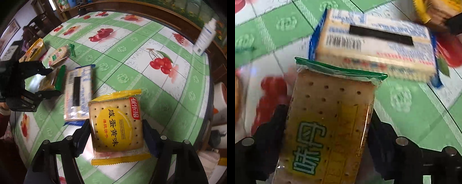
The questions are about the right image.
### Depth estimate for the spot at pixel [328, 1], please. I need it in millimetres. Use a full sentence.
Looking through the camera, the spot at pixel [328, 1] is about 181 mm away.

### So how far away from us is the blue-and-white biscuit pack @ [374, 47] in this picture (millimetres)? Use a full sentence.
The camera sees the blue-and-white biscuit pack @ [374, 47] at a depth of 136 mm.

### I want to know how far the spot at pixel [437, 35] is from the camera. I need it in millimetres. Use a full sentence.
The depth of the spot at pixel [437, 35] is 182 mm.

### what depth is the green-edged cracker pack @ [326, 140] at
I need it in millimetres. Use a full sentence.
The green-edged cracker pack @ [326, 140] lies at roughly 93 mm from the camera.

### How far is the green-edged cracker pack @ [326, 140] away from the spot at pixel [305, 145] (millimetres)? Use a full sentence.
Taking depth into account, the green-edged cracker pack @ [326, 140] and the spot at pixel [305, 145] are 12 mm apart.

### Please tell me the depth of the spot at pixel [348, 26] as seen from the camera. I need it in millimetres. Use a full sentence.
Measured from the camera, the spot at pixel [348, 26] is 142 mm away.

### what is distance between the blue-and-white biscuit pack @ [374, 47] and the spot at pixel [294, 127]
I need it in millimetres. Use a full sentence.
Measured point to point, the blue-and-white biscuit pack @ [374, 47] and the spot at pixel [294, 127] are 87 mm apart.

